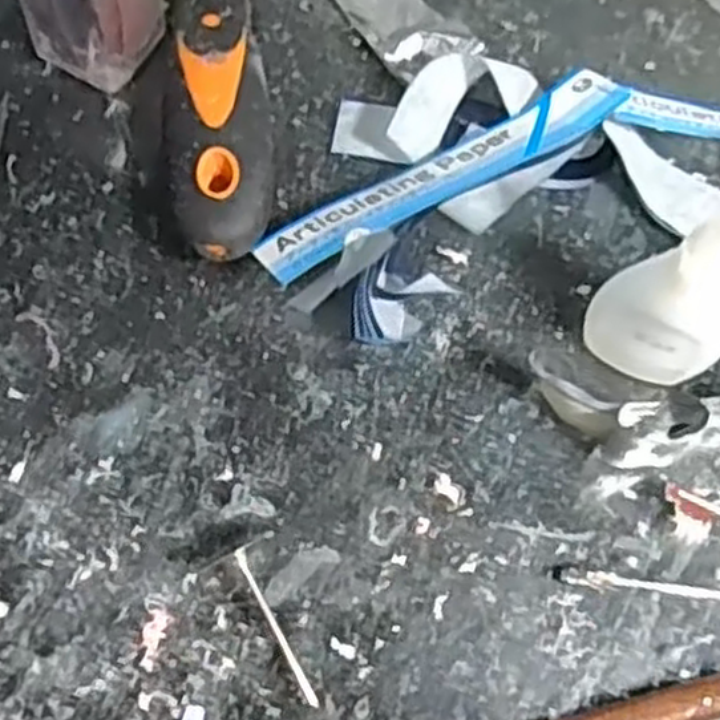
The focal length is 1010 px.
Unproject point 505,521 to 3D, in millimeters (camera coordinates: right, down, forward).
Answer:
(40, 45, 283)

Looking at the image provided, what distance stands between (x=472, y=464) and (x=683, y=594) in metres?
0.065

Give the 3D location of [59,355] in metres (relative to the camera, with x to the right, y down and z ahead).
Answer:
(-0.088, -0.001, 0.291)

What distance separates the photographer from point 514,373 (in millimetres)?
300

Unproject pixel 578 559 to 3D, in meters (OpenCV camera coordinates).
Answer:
(0.059, 0.055, 0.281)

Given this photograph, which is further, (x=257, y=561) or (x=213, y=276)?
(x=213, y=276)

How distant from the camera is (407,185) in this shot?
0.300 m

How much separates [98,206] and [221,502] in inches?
4.02

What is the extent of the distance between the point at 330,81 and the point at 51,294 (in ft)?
0.374

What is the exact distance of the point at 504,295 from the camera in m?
0.308

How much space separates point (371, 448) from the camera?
28.9 centimetres

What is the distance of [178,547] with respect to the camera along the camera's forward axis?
27.3cm

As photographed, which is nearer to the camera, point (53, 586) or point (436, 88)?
point (53, 586)

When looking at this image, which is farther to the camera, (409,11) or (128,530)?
(409,11)

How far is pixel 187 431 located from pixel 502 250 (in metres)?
0.110

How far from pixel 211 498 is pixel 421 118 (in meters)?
0.132

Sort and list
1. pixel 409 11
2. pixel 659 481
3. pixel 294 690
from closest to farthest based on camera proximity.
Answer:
pixel 294 690
pixel 659 481
pixel 409 11

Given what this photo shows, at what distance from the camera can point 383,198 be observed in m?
0.298

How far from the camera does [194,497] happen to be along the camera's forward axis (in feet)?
0.915

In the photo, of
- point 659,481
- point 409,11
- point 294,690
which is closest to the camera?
point 294,690

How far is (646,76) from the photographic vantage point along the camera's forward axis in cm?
34.2

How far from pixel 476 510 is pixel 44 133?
0.179 meters

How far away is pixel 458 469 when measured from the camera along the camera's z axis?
288mm
